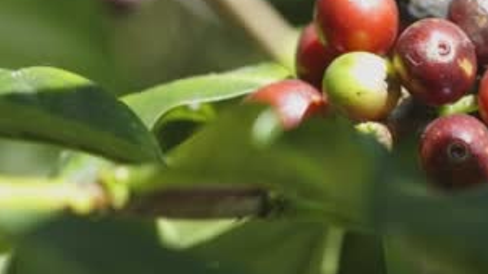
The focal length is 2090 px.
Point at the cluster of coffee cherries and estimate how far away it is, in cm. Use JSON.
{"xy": [485, 34], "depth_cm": 28.1}
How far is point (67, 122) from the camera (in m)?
0.258
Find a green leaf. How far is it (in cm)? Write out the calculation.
Position in the image: (201, 91)
Edge pixels: (130, 107), (286, 70)
Span in pixels = sqrt((286 - 130)**2 + (107 - 70)**2) = 160 px
True span ~ 2.2 cm
Depth = focal length * true span / span in pixels = 2090 * 2.2 / 160 = 28.7 cm
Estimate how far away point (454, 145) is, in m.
0.270
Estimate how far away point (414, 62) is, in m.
0.272
